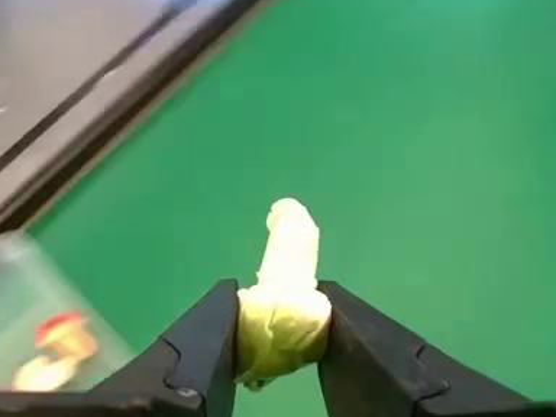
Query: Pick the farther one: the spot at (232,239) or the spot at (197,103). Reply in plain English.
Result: Of the spot at (232,239) and the spot at (197,103), the one farther from the camera is the spot at (197,103).
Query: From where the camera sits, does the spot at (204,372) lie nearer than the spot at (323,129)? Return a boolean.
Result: True
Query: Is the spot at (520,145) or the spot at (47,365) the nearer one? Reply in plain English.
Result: Comparing the spot at (520,145) with the spot at (47,365), the nearer to the camera is the spot at (47,365).
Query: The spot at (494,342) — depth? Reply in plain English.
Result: The camera's distance to the spot at (494,342) comes out to 11.5 in.
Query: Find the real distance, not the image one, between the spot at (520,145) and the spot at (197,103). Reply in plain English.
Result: The estimated distance from the spot at (197,103) to the spot at (520,145) is 10.8 in.
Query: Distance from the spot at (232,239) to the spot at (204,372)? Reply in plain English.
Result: The actual distance between the spot at (204,372) and the spot at (232,239) is close to 11.4 in.
